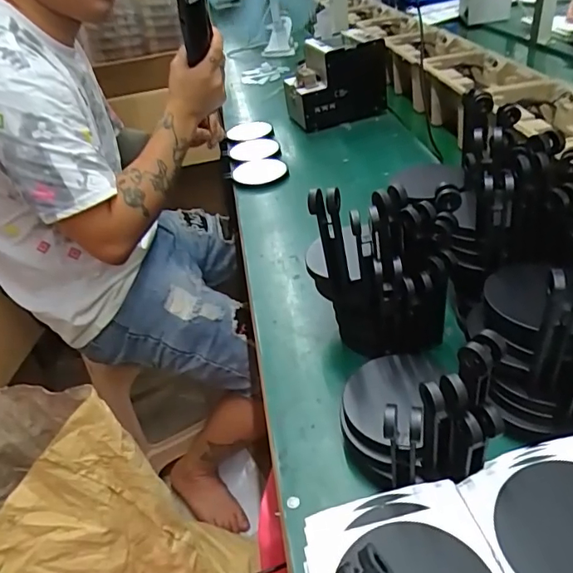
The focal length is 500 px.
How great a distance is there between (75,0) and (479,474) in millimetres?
864

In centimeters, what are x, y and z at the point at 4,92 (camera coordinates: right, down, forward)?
(-36.6, -25.1, 64.5)

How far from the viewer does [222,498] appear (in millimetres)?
1151

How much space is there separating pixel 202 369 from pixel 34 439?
297mm

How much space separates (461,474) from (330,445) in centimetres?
12.3

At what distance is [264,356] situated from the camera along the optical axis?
21.03 inches

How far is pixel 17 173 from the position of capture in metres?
0.68

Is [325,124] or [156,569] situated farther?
[325,124]

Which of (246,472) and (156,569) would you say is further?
(246,472)

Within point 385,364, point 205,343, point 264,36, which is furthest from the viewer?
point 264,36

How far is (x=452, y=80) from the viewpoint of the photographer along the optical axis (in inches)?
33.39

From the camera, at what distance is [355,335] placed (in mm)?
517

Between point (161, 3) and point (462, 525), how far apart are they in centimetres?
242.3

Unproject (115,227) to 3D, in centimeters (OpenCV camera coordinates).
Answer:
(-25.2, -8.8, 73.7)

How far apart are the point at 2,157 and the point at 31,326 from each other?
839 mm

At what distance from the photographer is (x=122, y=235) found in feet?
2.44

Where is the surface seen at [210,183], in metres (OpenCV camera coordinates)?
(-0.192, -0.259, 1.258)

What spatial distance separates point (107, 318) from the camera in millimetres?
904

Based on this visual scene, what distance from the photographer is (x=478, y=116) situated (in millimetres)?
587

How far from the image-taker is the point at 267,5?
1.63 meters

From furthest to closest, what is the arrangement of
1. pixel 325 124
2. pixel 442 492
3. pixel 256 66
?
pixel 256 66, pixel 325 124, pixel 442 492

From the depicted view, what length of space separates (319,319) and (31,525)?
49.9 centimetres

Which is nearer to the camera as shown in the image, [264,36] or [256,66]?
[256,66]
